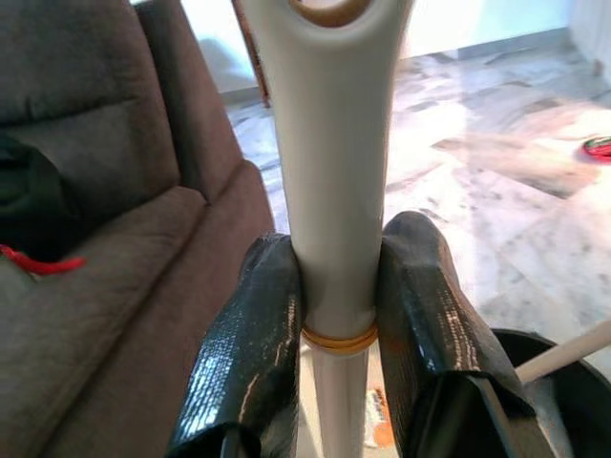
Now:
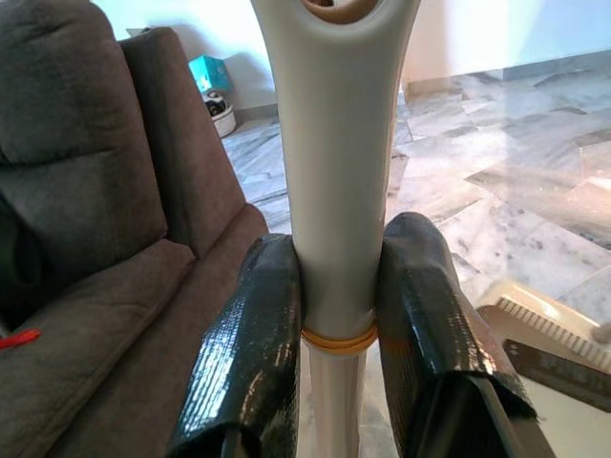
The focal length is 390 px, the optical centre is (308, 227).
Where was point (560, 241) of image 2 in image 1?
[515, 192]
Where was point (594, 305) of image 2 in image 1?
[544, 239]
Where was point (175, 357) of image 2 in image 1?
[197, 286]
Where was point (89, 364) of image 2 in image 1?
[134, 281]
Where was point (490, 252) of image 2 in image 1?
[456, 205]
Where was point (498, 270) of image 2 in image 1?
[464, 219]
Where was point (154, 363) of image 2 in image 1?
[182, 288]
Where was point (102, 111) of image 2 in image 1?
[126, 63]
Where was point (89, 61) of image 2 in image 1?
[114, 18]
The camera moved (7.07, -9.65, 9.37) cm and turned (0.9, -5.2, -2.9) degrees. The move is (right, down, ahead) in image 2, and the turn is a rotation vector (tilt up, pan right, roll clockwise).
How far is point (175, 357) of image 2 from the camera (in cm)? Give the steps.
In image 1: (197, 286)
Lens distortion: small
Without the rotation = (197, 286) rotated by (-0.9, 5.2, 2.9) degrees = (231, 286)
Disparity in y = 286 - 357 = -71 px
Pixels from centre = 286 - 227 = 59 px
Depth = (focal length * move down - pixels from centre * move ahead) / disparity = (390 * (-9.65) - 59 * 9.37) / (-71) = (-3763.5 - 552.83) / (-71) = -4316.33 / (-71) = 60.8 cm
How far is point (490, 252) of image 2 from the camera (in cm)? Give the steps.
In image 1: (456, 205)
Lens distortion: small
Without the rotation = (456, 205) rotated by (-0.9, 5.2, 2.9) degrees = (499, 219)
Disparity in y = 219 - 252 = -33 px
Pixels from centre = 219 - 227 = -8 px
Depth = (focal length * move down - pixels from centre * move ahead) / disparity = (390 * (-9.65) - (-8) * 9.37) / (-33) = (-3763.5 - (-74.96)) / (-33) = -3688.54 / (-33) = 111.8 cm
